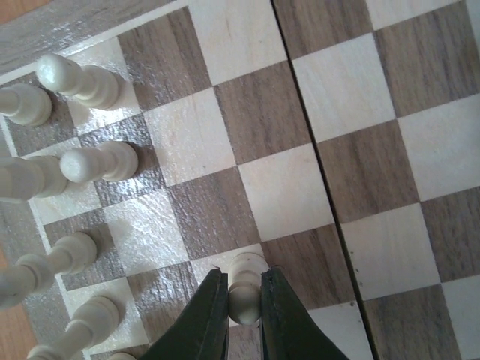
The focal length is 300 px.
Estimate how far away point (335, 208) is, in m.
0.107
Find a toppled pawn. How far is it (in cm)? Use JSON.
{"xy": [94, 86], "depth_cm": 10.4}
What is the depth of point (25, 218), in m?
0.128
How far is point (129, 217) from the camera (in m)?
0.120
